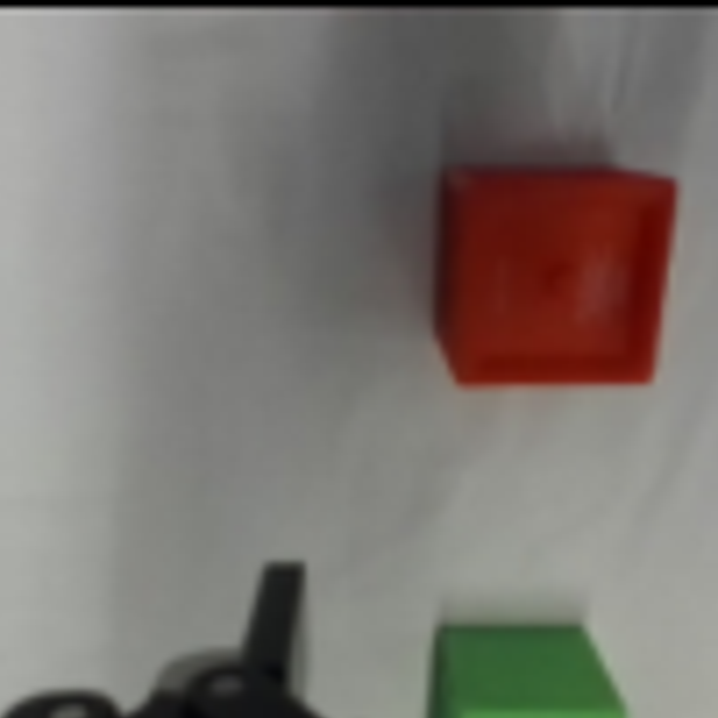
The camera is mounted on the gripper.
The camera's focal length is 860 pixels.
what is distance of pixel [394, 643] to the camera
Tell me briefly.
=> Estimated at 31.3 cm.
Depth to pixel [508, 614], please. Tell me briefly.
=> The depth is 31.1 cm.
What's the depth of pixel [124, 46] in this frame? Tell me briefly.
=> Pixel [124, 46] sits about 26.3 cm away.
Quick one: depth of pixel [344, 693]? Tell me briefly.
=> Depth: 31.8 cm.
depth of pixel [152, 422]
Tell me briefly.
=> 29.0 cm.
